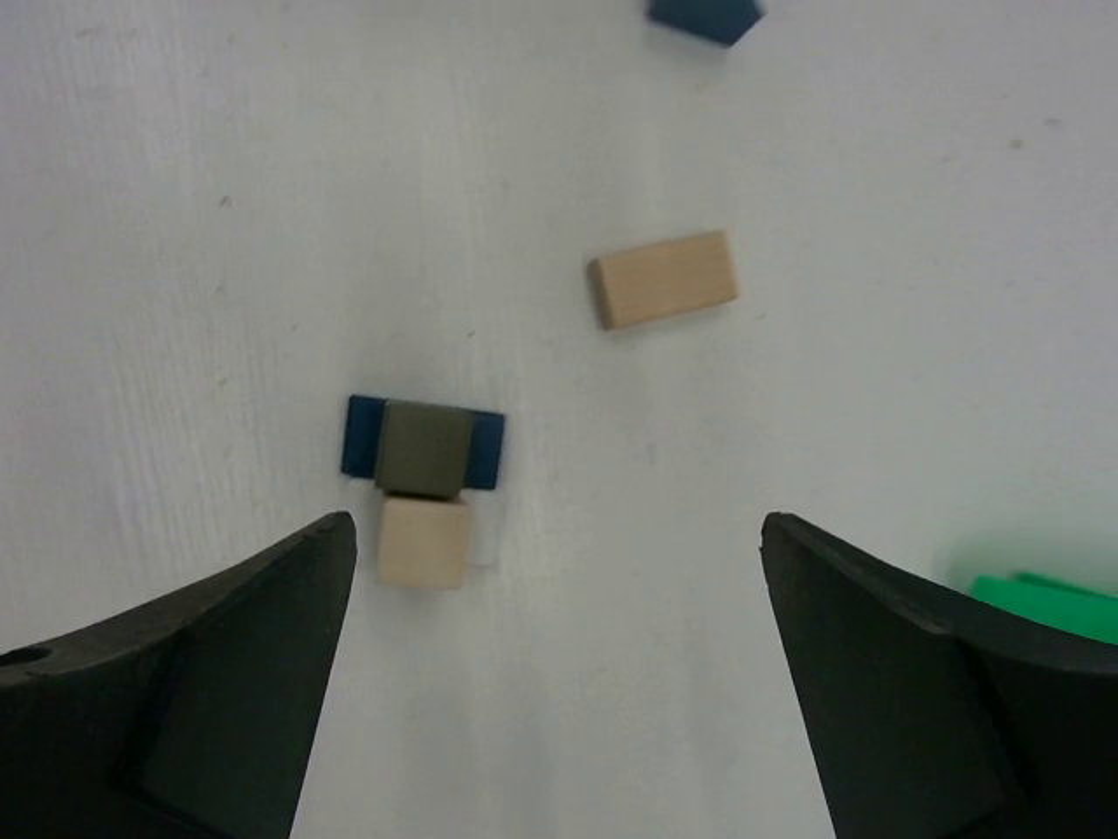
[request] Listing them right to left as the camera sees them, which should I name first, the tan block @ (x=682, y=275) or the dark blue block @ (x=367, y=411)?
[reply] the tan block
[request] From the camera's view, does putting your hand on the left side of the tan block @ (x=682, y=275) and pushing move the tan block @ (x=682, y=275) toward the dark blue block @ (x=367, y=411)?
[reply] no
